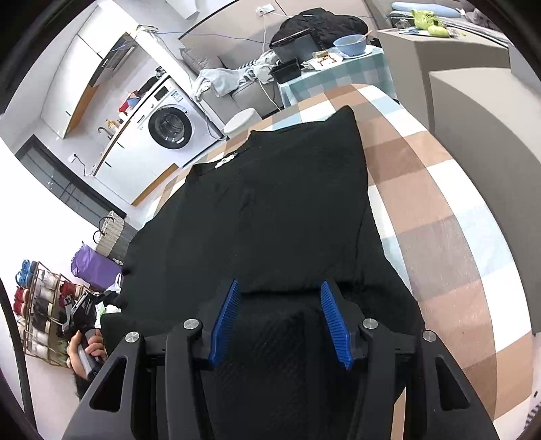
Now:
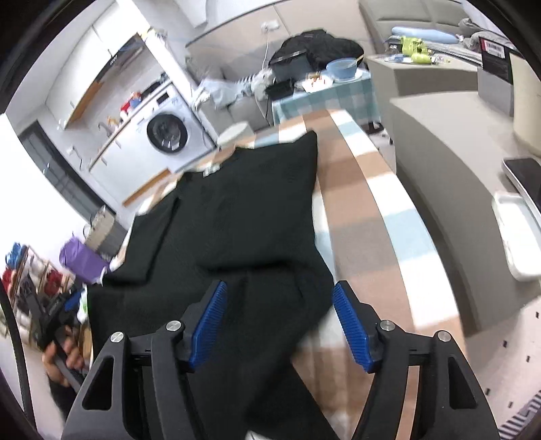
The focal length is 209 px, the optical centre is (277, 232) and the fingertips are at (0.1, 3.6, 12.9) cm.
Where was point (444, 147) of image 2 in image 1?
[504, 129]
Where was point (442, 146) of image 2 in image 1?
[503, 127]
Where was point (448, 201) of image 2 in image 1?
[511, 194]
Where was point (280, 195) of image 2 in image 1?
[322, 188]
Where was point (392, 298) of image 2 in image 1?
[474, 321]
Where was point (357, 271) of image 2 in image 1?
[437, 290]
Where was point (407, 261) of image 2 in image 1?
[490, 275]
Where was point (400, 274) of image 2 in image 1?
[482, 291]
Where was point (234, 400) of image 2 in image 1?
out of view
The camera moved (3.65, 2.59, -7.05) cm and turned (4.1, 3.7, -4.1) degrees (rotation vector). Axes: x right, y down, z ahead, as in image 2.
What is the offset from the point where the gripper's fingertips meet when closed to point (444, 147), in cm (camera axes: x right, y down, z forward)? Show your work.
In image 1: (504, 129)
Lens distortion: too large to triangulate
Depth ≈ 17.8 cm
Right of the camera ≈ 20.4 cm
Down from the camera ≈ -10.5 cm
Offset = (right, down, depth) − fingertips = (20.4, -10.5, 17.8) − (0.1, 3.6, 12.9) = (20.3, -14.1, 4.9) cm
Between the fingers? no
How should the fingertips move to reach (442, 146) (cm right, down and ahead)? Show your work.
In image 1: (503, 127)
Lens distortion: too large to triangulate
Depth ≈ 18.0 cm
Right of the camera ≈ 20.4 cm
Down from the camera ≈ -10.7 cm
Offset = (right, down, depth) − fingertips = (20.4, -10.7, 18.0) − (0.1, 3.6, 12.9) = (20.3, -14.3, 5.1) cm
Between the fingers? no
